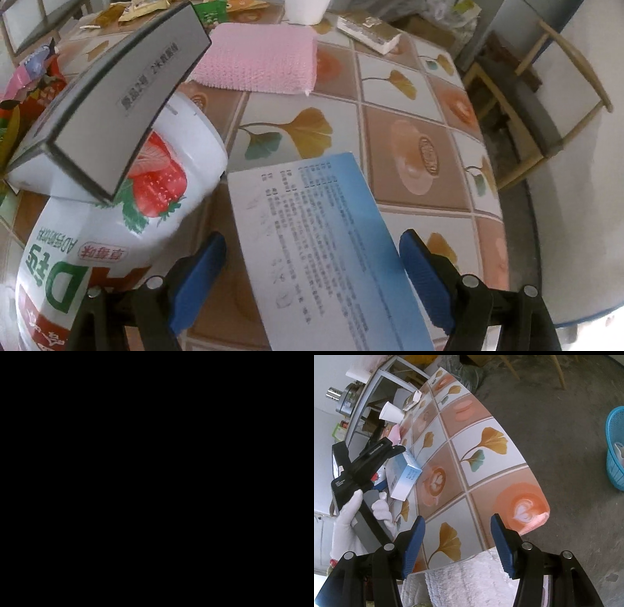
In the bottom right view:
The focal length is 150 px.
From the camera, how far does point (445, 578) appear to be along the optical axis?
0.221 meters

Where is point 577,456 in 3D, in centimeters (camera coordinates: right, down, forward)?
(45.9, -10.4, 48.3)

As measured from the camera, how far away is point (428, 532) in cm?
18.8

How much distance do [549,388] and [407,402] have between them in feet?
2.491

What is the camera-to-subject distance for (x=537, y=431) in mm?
637

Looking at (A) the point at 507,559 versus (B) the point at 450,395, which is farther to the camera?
(B) the point at 450,395

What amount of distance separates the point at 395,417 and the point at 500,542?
54.7 cm

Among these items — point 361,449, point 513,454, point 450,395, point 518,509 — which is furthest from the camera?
point 361,449

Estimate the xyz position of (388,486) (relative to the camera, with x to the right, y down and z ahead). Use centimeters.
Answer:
(-15.8, 1.0, 25.7)

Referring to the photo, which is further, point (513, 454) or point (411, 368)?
point (411, 368)

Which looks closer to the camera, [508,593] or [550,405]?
[508,593]

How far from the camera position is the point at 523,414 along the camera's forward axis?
2.317ft

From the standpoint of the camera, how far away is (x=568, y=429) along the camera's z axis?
0.529 m

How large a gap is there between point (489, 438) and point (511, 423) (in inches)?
25.95

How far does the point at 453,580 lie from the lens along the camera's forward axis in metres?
0.217

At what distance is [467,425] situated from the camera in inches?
8.31

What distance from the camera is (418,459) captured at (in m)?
0.275

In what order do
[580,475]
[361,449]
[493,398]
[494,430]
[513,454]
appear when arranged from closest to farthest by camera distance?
[513,454]
[494,430]
[580,475]
[493,398]
[361,449]

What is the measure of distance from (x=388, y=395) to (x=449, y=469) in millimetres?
2078

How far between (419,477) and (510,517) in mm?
177

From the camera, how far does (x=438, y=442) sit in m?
0.239

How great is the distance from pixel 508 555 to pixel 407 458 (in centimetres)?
23.8

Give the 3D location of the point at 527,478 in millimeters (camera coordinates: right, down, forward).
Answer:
(63, -3, 149)
